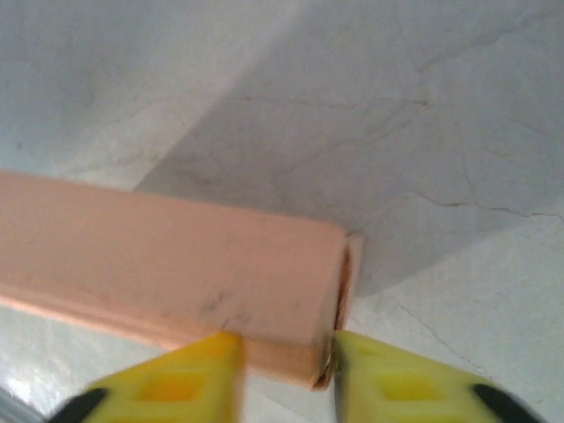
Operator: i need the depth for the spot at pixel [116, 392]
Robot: 6.2cm or so.
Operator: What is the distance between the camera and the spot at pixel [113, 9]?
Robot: I'd estimate 23.1cm.
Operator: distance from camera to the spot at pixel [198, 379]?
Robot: About 6.9cm.
